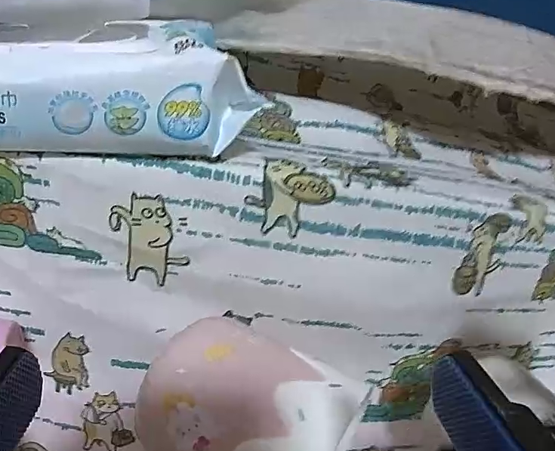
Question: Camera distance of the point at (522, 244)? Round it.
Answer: 28 centimeters or so.

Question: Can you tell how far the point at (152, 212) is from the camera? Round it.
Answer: The depth is 22 centimeters.

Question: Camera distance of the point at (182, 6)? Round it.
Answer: 26 centimeters, roughly.

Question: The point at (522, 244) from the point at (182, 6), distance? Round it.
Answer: approx 27 centimeters

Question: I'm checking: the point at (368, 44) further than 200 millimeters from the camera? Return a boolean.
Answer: True

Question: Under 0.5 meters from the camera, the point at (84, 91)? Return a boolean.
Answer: True

